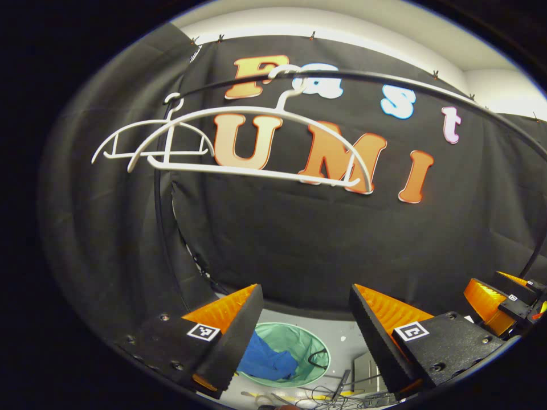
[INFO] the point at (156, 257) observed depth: 848 mm.
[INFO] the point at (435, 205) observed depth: 571 mm.
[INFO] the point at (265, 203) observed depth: 780 mm.
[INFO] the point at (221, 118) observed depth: 683 mm.
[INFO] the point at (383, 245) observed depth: 699 mm.
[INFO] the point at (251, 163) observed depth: 745 mm.
